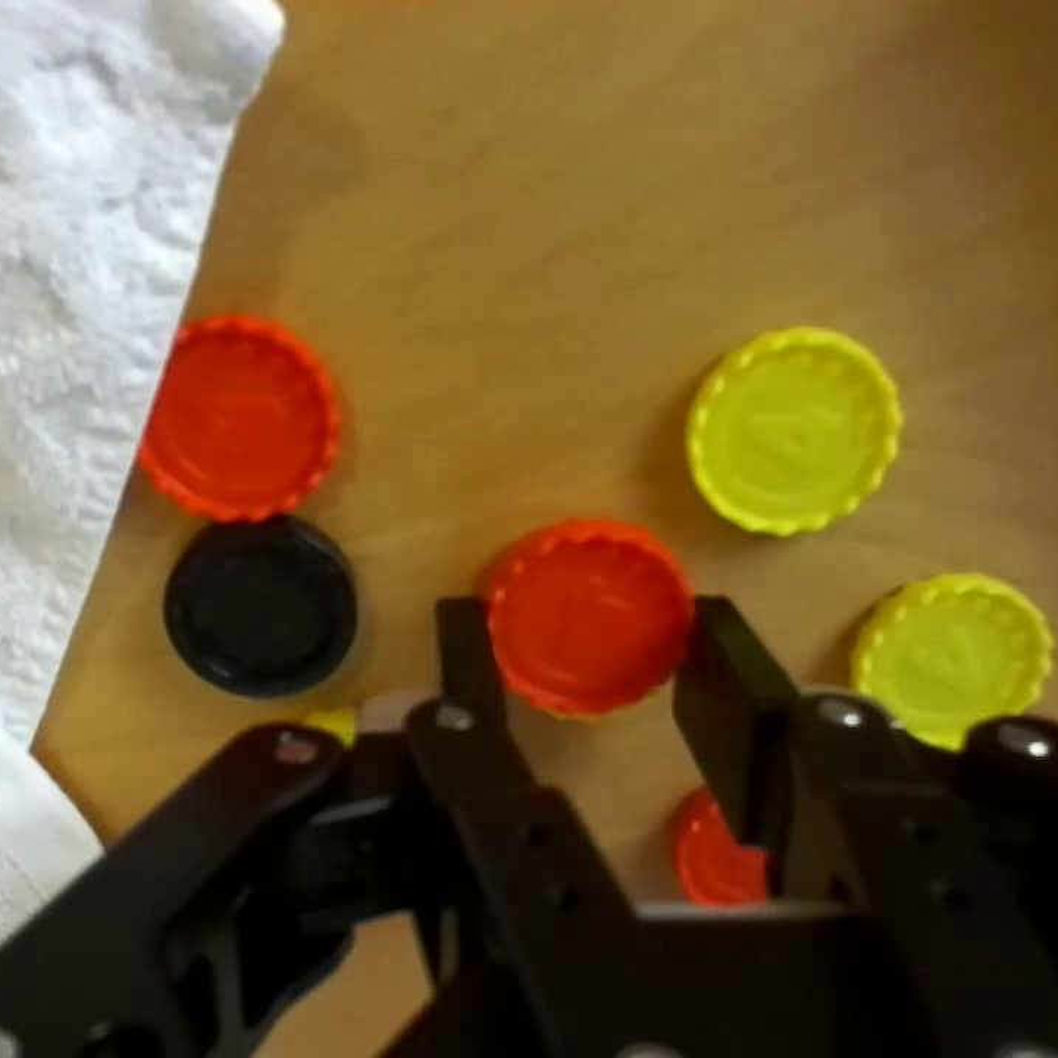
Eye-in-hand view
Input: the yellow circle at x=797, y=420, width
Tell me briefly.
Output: 3.1 cm
